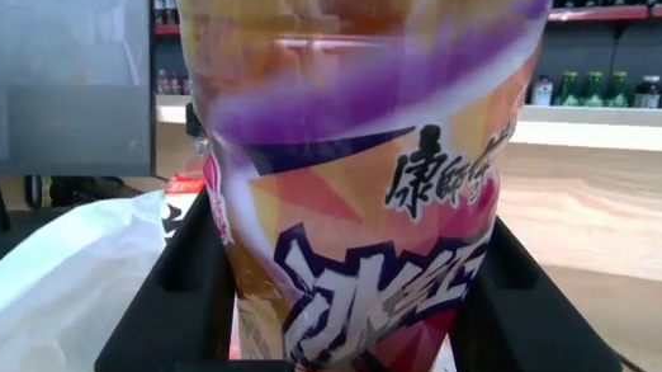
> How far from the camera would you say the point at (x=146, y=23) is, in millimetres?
461 millimetres
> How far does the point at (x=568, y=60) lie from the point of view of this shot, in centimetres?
179.5 centimetres
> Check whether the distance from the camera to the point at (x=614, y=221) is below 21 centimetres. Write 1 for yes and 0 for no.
0
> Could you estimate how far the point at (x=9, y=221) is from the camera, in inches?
22.3 inches
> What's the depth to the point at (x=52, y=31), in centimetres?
46.7 centimetres
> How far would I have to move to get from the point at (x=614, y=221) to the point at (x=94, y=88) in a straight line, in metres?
0.588 metres
